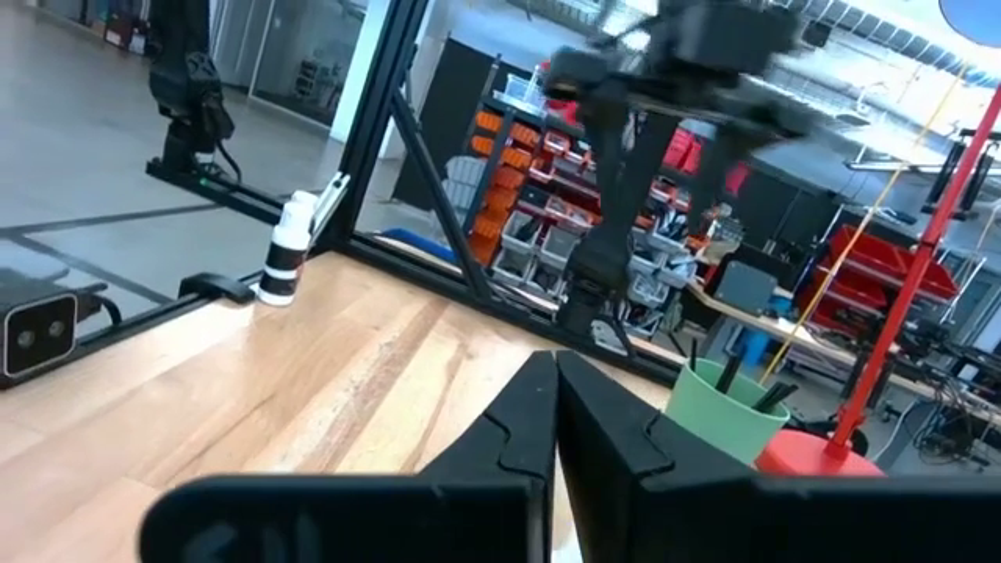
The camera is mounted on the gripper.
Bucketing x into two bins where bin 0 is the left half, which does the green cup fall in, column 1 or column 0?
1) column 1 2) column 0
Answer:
1
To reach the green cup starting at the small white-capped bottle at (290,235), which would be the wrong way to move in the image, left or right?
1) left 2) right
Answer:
1
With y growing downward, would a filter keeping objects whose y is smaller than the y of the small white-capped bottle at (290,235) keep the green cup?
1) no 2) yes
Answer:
1
